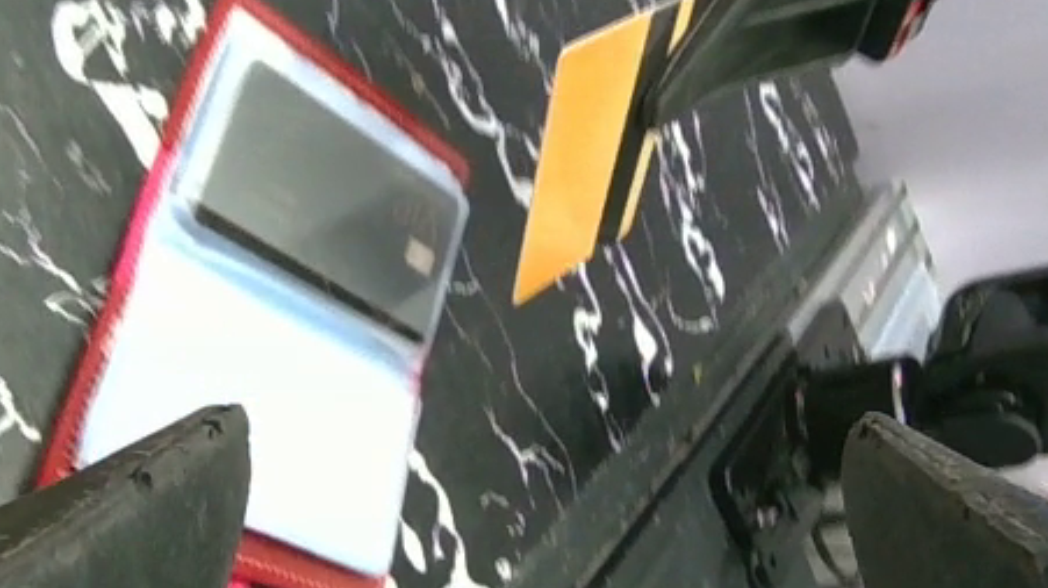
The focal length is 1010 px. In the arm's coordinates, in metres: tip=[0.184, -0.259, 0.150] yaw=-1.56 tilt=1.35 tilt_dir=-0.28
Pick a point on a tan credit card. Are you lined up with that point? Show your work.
Tan credit card: pixel (600, 142)
Going straight down, the gripper lands at: (63, 506)
Offset right in the image: about 0.083 m
Offset up in the image: about 0.098 m
Image right, in the arm's axes = (cos(yaw), sin(yaw)) = (cos(-1.56), sin(-1.56)) = (0.011, -1.000)
Image up, in the arm's axes = (-sin(yaw), cos(yaw)) = (1.000, 0.011)
Move = offset right * image right + offset up * image up = 0.083 * (0.011, -1.000) + 0.098 * (1.000, 0.011) = (0.099, -0.082) m
Goal = tip + move = (0.184, -0.259) + (0.099, -0.082) = (0.283, -0.341) m
Distance to move = sqrt(0.099^2 + (-0.082)^2) = 0.129 m
Lined up (within 0.02 m)? 0.129 >= 0.02, so no
